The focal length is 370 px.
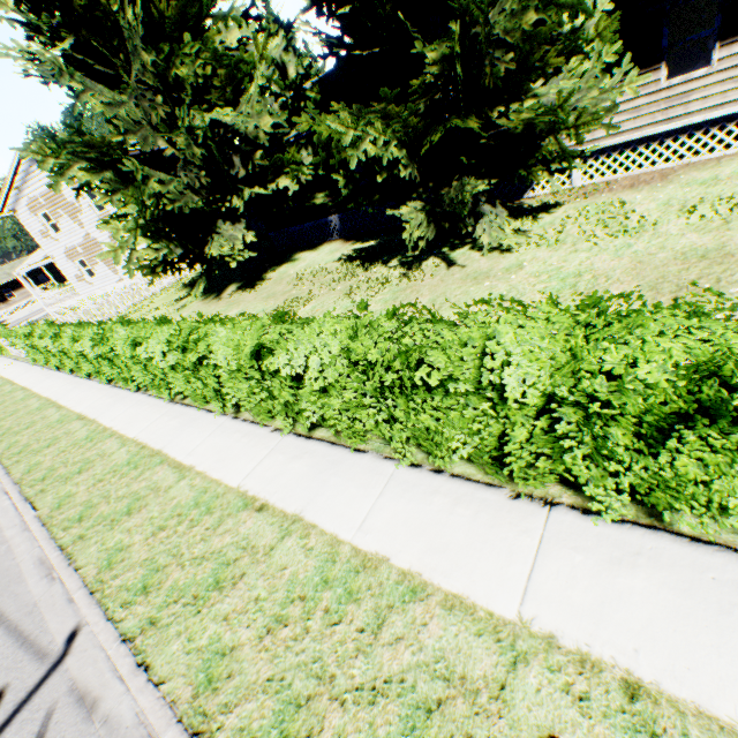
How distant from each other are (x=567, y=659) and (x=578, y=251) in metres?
7.69

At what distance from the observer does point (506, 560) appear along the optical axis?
330 cm

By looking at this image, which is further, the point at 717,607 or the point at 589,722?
the point at 717,607

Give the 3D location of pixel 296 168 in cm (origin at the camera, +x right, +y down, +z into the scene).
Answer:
(-261, -724, 1335)

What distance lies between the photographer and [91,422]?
9438 mm

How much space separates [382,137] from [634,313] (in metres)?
6.66

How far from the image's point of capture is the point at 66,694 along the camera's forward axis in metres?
3.84

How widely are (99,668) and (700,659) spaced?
545cm

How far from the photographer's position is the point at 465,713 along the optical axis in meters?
2.58

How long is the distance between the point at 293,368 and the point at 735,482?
4135 mm

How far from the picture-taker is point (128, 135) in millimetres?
11594

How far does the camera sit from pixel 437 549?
361cm

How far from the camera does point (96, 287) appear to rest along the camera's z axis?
2902 centimetres

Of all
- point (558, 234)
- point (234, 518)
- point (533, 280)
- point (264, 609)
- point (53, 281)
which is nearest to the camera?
point (264, 609)

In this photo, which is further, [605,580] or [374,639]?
[374,639]

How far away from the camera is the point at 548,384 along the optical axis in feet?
9.46

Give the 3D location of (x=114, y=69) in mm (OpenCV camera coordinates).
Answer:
(-8861, -10428, 12859)

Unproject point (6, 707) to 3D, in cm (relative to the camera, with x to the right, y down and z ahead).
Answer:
(-389, 363, 396)

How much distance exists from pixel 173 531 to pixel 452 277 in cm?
778

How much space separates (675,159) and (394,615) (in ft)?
43.5

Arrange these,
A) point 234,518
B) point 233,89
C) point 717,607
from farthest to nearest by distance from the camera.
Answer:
1. point 233,89
2. point 234,518
3. point 717,607

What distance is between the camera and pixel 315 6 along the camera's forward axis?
8.56 meters

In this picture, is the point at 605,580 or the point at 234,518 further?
the point at 234,518
